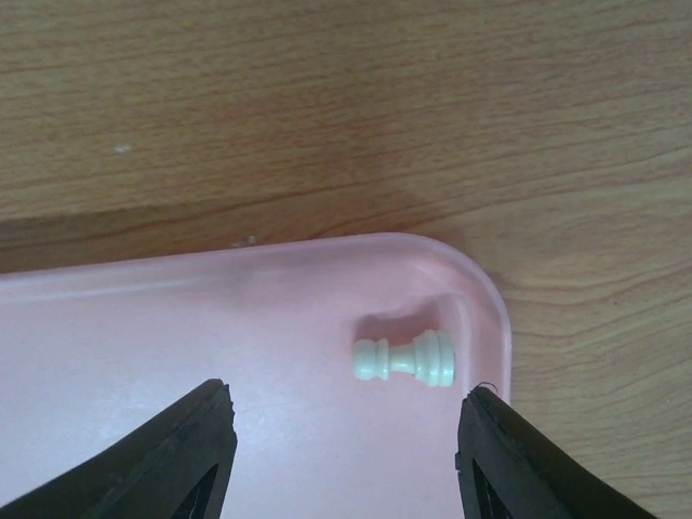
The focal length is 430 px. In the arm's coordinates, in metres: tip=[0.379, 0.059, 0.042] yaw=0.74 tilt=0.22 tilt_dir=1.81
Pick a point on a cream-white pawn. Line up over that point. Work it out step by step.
Cream-white pawn: pixel (428, 357)
Spot straight below the gripper: (341, 350)
Error right in the picture ≈ 0.023 m
Error up in the picture ≈ 0.002 m
Picture right, in the arm's axes = (cos(yaw), sin(yaw)) = (cos(0.74), sin(0.74)) = (0.738, 0.674)
Picture up, in the arm's axes = (-sin(yaw), cos(yaw)) = (-0.674, 0.738)
Move = error right · picture right + error up · picture up = 0.023 · (0.738, 0.674) + 0.002 · (-0.674, 0.738) = (0.016, 0.017) m
Goal = tip + move = (0.379, 0.059) + (0.016, 0.017) = (0.395, 0.076) m
Distance to move = √(0.016² + 0.017²) = 0.023 m
Lined up to begin with (within 0.02 m)? 0.023 ≥ 0.02, so no
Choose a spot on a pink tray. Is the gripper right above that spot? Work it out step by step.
Pink tray: pixel (106, 343)
Spot straight below the gripper: (341, 350)
Error right in the picture ≈ -0.065 m
Error up in the picture ≈ 0.004 m
Picture right, in the arm's axes = (cos(yaw), sin(yaw)) = (cos(0.74), sin(0.74)) = (0.738, 0.674)
Picture up, in the arm's axes = (-sin(yaw), cos(yaw)) = (-0.674, 0.738)
Move = error right · picture right + error up · picture up = -0.065 · (0.738, 0.674) + 0.004 · (-0.674, 0.738) = (-0.051, -0.041) m
Goal = tip + move = (0.379, 0.059) + (-0.051, -0.041) = (0.328, 0.018) m
Distance to move = √((-0.051)² + (-0.041)²) = 0.065 m
Lined up (within 0.02 m)? 0.065 ≥ 0.02, so no
